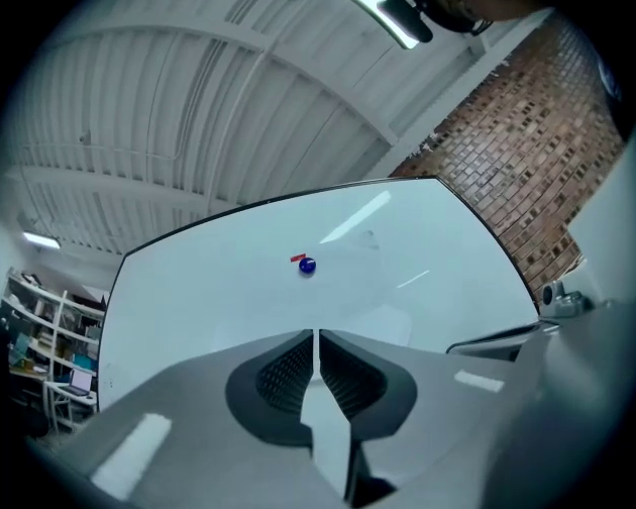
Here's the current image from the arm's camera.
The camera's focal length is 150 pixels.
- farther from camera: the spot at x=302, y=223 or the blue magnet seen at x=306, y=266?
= spot at x=302, y=223
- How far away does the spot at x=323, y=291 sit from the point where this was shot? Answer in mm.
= 231
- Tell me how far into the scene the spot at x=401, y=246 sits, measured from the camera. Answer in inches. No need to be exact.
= 10
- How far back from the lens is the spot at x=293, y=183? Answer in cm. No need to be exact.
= 152
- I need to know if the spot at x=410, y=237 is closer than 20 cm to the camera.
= no
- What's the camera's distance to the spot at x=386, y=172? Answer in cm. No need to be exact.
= 128
